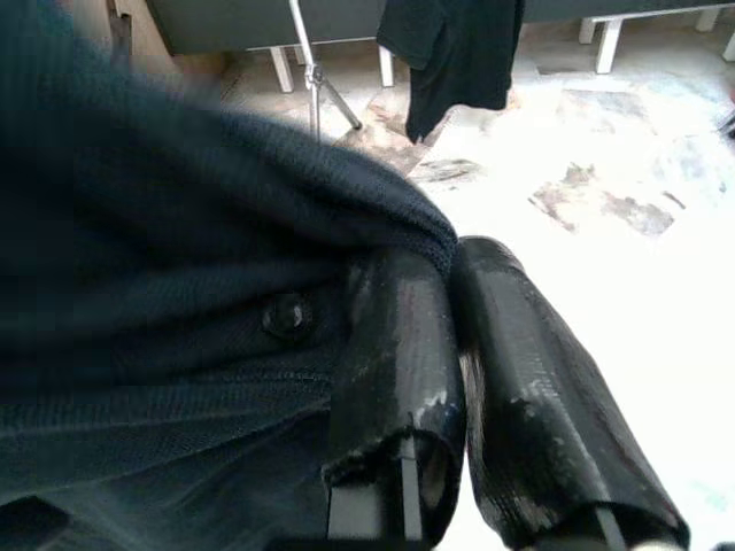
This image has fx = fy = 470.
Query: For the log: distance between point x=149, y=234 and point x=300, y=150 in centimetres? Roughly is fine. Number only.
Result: 3
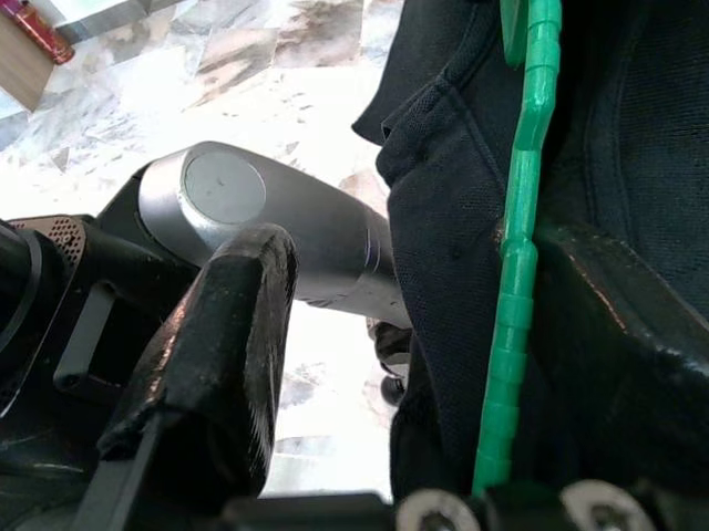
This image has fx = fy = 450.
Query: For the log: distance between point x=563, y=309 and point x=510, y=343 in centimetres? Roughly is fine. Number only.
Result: 1
